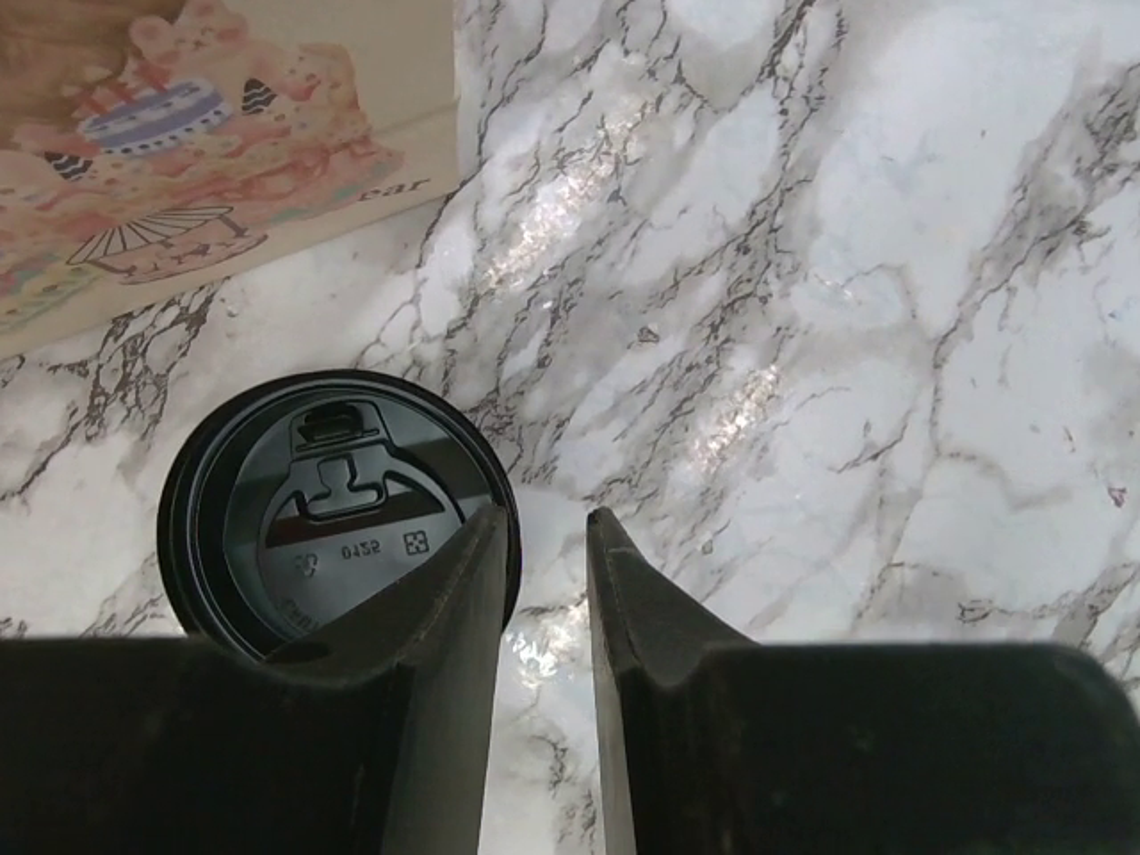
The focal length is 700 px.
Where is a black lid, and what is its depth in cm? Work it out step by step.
Location: (323, 481)
Opposite edges: (159, 534), (507, 483)
Size in pixels = √((507 − 159)² + (534 − 483)²) = 352 px
True size ≈ 8.9 cm
Depth = focal length × true size / size in pixels = 700 × 8.9 / 352 = 17.7 cm
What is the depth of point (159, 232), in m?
0.145
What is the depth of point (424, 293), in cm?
20.4
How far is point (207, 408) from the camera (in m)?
0.196
